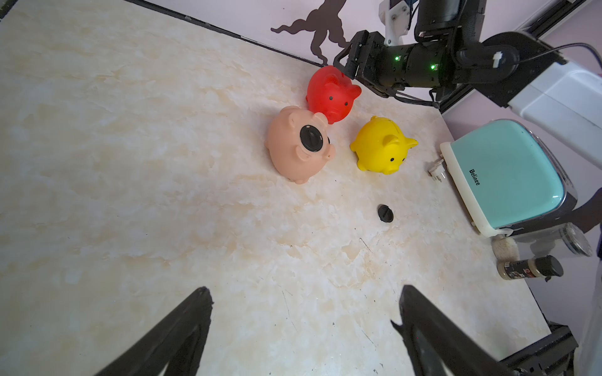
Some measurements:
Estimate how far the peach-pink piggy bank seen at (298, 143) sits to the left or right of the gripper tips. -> Left: 0.8 centimeters.
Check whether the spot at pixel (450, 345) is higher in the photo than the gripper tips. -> No.
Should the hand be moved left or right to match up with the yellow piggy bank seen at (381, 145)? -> Right.
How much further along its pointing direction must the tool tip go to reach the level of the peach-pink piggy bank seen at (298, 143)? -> 24.9 centimeters.
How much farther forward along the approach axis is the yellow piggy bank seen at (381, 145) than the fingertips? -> 34.8 centimeters.
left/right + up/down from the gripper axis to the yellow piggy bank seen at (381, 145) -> Right: 15.9 centimeters, down: 4.6 centimeters.
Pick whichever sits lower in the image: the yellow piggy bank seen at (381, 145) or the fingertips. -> The fingertips.
